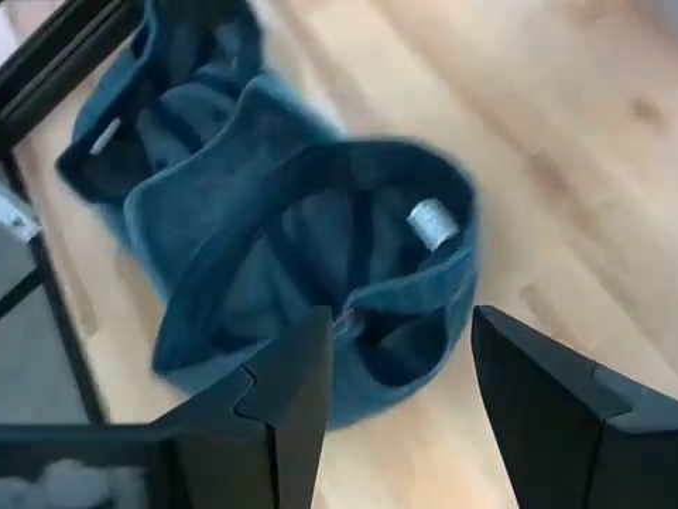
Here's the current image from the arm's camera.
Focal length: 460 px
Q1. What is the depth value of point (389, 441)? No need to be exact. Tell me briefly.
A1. Depth: 29 centimeters.

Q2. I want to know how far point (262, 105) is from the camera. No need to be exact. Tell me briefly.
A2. It's about 33 centimeters away.

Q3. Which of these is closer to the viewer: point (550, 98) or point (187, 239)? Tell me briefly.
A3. The nearer one is point (550, 98).

